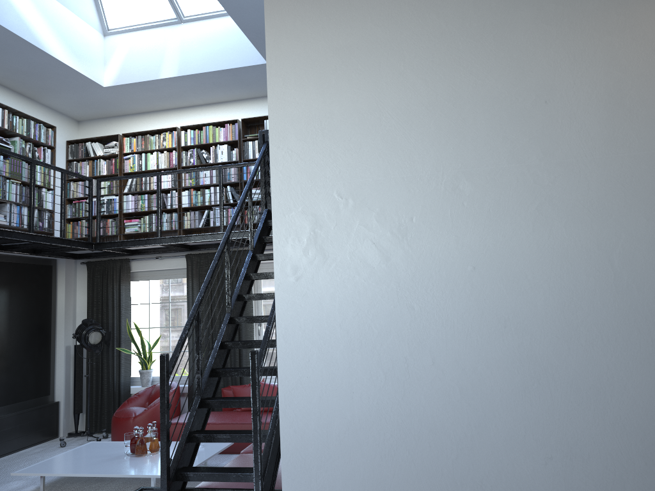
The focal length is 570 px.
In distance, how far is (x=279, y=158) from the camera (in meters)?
2.85

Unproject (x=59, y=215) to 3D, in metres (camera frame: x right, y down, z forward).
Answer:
(-3.78, -0.11, 7.99)

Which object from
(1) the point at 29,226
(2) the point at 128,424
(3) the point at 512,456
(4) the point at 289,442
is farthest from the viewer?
(2) the point at 128,424

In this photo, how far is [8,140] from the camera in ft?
22.0

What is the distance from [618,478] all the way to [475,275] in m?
1.00

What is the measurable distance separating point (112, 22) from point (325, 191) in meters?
5.84

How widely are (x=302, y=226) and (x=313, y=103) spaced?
0.62 meters

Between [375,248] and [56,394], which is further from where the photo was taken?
[56,394]

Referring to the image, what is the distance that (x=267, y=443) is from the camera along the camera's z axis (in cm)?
335

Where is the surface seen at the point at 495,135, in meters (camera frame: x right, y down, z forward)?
(0.78, -0.41, 2.64)

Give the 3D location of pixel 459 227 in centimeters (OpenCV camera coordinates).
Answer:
(61, 2, 262)

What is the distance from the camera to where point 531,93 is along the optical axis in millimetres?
2624

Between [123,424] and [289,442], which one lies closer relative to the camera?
[289,442]

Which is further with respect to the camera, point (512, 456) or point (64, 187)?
point (64, 187)

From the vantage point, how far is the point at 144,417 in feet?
22.1

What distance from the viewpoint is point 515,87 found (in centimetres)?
264

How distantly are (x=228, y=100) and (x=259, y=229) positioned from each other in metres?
3.45

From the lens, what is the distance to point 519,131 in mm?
2613

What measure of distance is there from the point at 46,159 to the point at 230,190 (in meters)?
2.42

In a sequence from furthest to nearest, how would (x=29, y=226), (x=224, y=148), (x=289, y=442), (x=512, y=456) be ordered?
(x=224, y=148), (x=29, y=226), (x=289, y=442), (x=512, y=456)

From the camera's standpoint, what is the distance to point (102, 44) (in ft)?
24.2

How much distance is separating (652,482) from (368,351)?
127 centimetres

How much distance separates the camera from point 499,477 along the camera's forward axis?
2.44 metres
